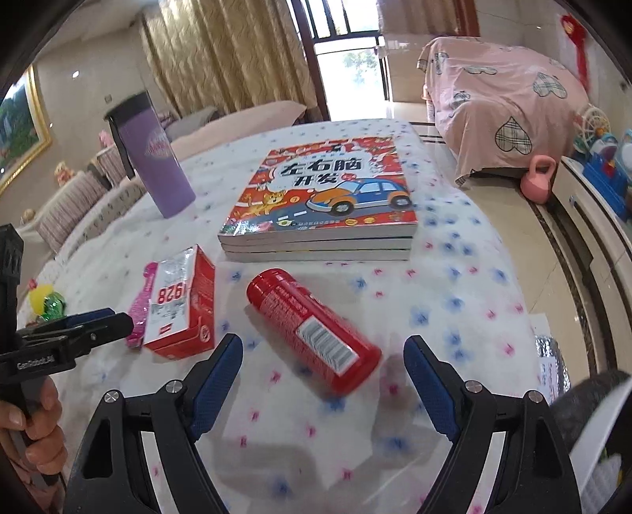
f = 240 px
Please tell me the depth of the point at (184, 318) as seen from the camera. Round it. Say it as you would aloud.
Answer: Fourteen centimetres.
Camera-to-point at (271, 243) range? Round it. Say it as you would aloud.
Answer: Eighteen centimetres.
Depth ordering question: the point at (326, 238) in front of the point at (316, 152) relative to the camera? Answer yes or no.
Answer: Yes.
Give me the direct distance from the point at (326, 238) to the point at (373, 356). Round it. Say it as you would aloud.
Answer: Nine centimetres.
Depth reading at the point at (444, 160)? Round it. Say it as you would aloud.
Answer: One hundred twenty-two centimetres.
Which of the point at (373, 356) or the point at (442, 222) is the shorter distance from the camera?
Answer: The point at (373, 356).
